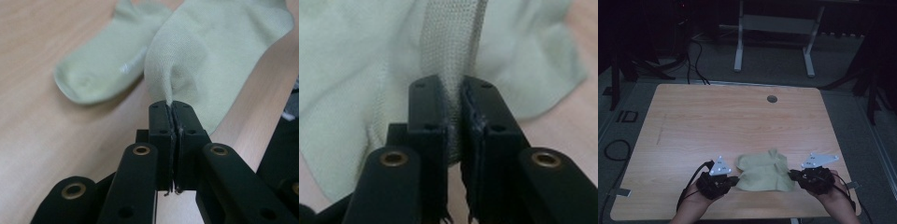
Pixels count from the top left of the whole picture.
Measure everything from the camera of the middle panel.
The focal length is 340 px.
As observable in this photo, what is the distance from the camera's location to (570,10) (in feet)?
0.811

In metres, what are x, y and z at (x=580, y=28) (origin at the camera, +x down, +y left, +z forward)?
(-0.058, -0.091, 0.242)

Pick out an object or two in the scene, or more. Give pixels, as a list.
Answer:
- ribbed cuff (460,13)

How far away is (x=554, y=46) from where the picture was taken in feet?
0.774

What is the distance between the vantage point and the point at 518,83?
22.4 centimetres

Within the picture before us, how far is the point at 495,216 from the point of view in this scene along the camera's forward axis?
0.267 ft

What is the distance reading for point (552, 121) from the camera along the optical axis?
0.712 feet

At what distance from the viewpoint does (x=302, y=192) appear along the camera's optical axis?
19.2 cm

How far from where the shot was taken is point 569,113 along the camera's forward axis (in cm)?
22.0

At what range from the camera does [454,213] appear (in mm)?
194

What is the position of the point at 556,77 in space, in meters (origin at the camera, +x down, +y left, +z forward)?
(-0.023, -0.069, 0.228)

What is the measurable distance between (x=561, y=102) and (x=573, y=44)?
45 mm

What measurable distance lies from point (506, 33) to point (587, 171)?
10.2 centimetres
